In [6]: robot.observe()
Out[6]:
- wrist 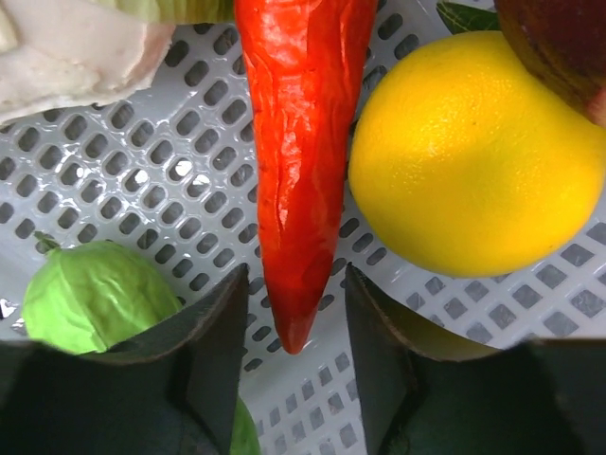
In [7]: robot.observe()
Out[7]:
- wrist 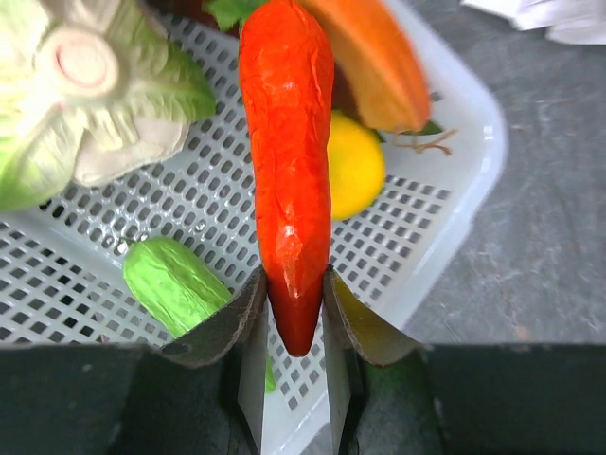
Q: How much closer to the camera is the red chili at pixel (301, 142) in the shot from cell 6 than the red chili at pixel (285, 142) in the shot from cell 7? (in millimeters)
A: 31 mm
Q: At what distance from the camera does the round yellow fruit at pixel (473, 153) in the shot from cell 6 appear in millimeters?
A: about 95 mm
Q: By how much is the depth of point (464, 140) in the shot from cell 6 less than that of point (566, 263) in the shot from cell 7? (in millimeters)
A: 263 mm
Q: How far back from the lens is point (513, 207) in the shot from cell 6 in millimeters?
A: about 100 mm
